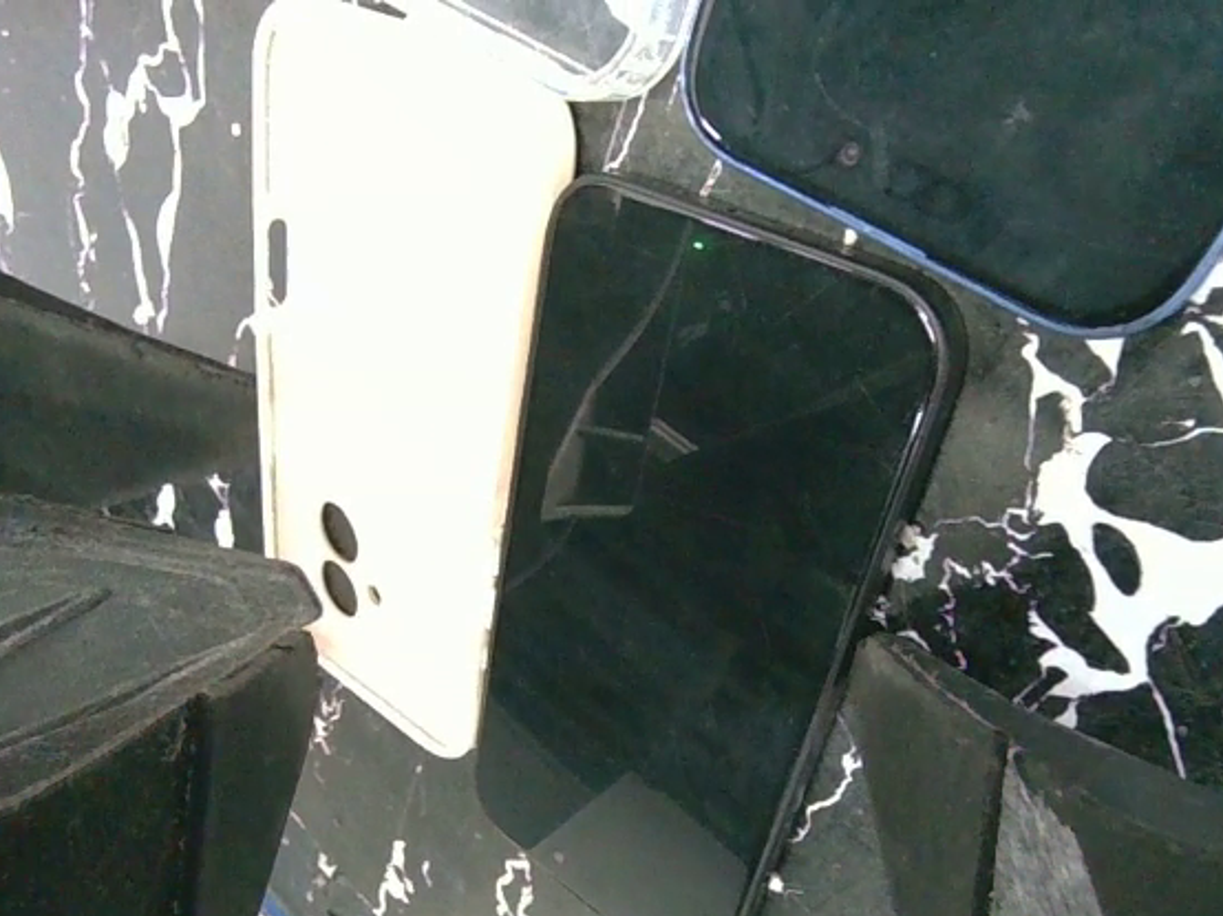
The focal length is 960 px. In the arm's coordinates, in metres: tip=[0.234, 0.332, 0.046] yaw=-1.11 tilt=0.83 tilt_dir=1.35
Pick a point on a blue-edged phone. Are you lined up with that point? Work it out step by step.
Blue-edged phone: pixel (1047, 142)
Spot straight below the gripper: (685, 594)
Gap right in the image ≈ 0.053 m
Gap up in the image ≈ 0.074 m
Image right, in the arm's axes = (cos(yaw), sin(yaw)) = (cos(-1.11), sin(-1.11)) = (0.445, -0.896)
Image up, in the arm's axes = (-sin(yaw), cos(yaw)) = (0.896, 0.445)
Move = gap right × image right + gap up × image up = 0.053 × (0.445, -0.896) + 0.074 × (0.896, 0.445) = (0.090, -0.015) m
Goal = tip + move = (0.234, 0.332) + (0.090, -0.015) = (0.324, 0.317) m
Distance to move = √(0.090² + (-0.015)²) = 0.091 m
Lined up (within 0.02 m)? 0.091 ≥ 0.02, so no
